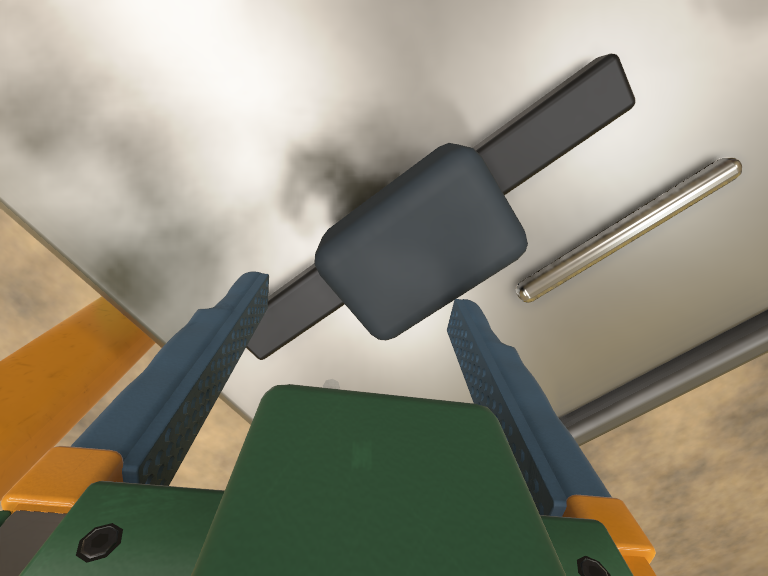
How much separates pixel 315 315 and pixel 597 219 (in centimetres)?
18.3

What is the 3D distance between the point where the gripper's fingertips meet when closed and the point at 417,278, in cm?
2.8

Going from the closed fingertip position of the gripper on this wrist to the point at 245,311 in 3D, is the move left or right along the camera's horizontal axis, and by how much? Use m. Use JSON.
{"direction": "left", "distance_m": 0.038}

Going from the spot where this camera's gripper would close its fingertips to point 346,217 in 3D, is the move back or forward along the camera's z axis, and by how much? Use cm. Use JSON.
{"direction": "forward", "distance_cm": 2.4}

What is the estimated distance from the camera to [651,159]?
21.9 cm

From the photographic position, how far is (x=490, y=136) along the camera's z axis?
20.4 cm

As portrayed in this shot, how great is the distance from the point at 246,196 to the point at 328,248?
3.25 inches

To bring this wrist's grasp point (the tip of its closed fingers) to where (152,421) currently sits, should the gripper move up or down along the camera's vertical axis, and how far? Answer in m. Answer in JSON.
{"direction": "down", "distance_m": 0.022}

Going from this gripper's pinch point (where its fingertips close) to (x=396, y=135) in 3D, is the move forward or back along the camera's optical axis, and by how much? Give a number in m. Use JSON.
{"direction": "forward", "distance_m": 0.041}

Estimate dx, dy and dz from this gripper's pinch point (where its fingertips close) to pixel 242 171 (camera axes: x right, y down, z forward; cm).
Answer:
(-7.0, -7.3, 4.6)

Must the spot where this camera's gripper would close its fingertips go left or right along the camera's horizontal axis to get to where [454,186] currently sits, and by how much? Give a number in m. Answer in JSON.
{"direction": "right", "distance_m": 0.039}

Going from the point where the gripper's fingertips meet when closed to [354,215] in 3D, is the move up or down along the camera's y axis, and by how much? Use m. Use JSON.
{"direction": "up", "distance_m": 0.042}

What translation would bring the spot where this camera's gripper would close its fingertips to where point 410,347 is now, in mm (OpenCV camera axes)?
(29, 35, 97)

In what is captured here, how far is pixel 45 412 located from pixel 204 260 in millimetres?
435

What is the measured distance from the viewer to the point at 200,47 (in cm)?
19.0

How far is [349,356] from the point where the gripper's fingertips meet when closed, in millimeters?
107

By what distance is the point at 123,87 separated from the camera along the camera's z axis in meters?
0.196

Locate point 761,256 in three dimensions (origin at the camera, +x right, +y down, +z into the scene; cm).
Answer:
(24.5, -2.0, 24.5)

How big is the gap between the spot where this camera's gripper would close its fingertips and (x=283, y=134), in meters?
0.109

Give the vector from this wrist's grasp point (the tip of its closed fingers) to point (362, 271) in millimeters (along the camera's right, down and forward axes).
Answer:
(0, -14, 2)
